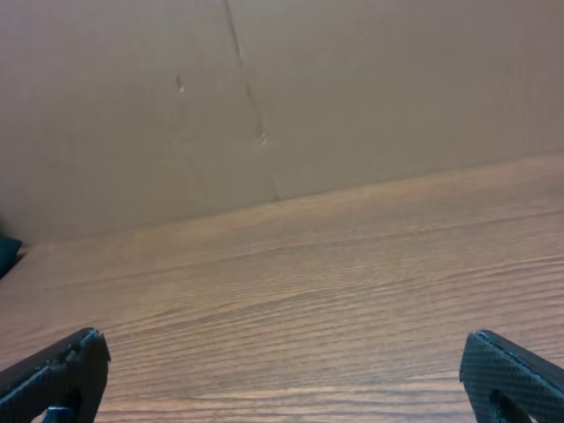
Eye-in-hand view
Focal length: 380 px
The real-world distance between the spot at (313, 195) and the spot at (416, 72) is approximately 9.6 in.
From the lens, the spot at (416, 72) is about 21.3 in away.
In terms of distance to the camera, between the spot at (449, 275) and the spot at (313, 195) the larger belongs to the spot at (313, 195).
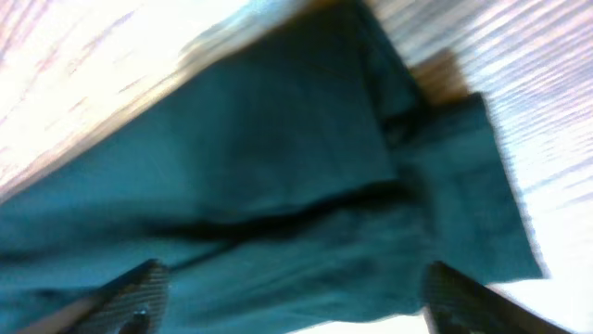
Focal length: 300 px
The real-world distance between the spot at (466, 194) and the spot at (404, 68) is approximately 2.3 in.
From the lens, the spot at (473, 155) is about 4.5 in away.
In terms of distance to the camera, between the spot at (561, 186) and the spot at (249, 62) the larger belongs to the spot at (561, 186).
